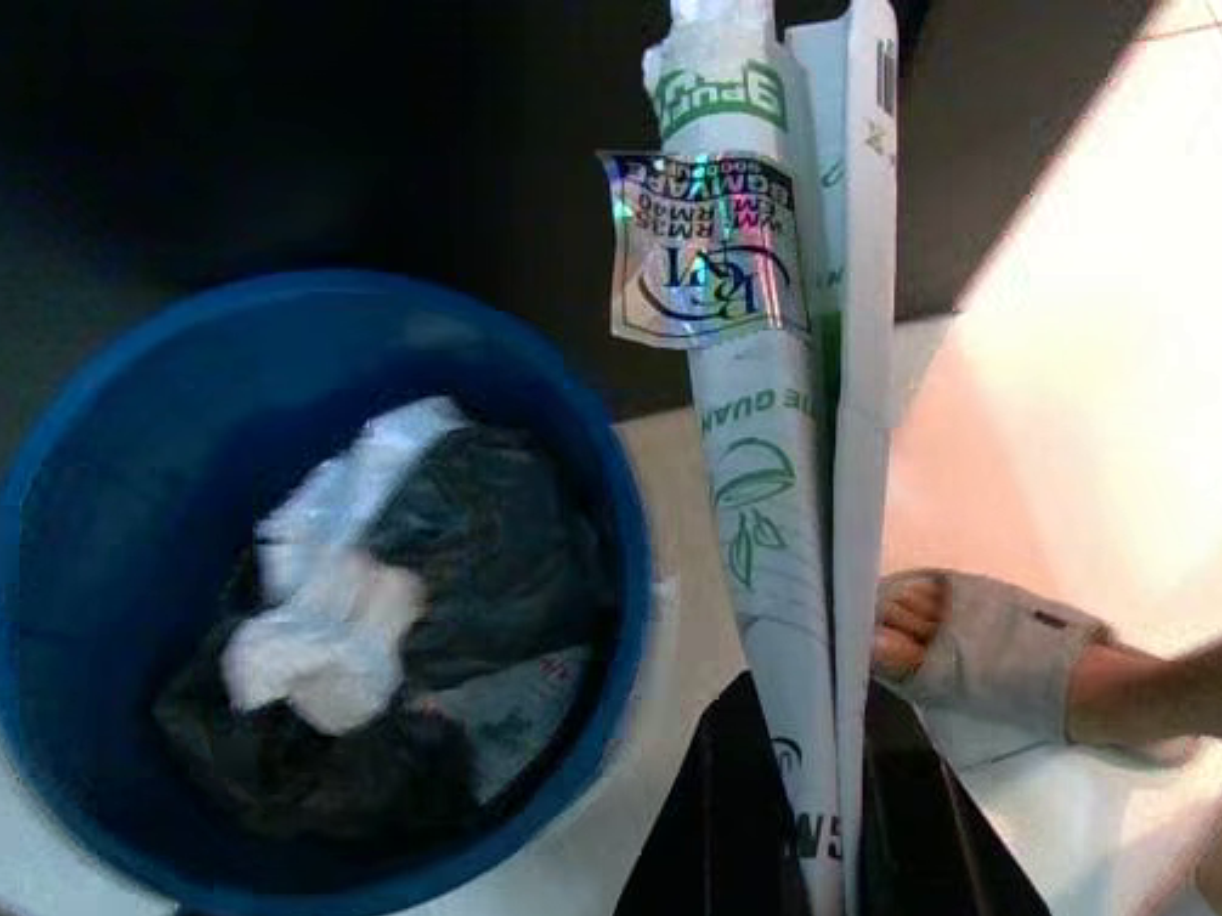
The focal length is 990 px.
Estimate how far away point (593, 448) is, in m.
0.505
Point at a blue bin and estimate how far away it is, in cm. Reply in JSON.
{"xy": [122, 516], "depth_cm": 51.0}
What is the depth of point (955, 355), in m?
0.777
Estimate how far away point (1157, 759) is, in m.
0.702
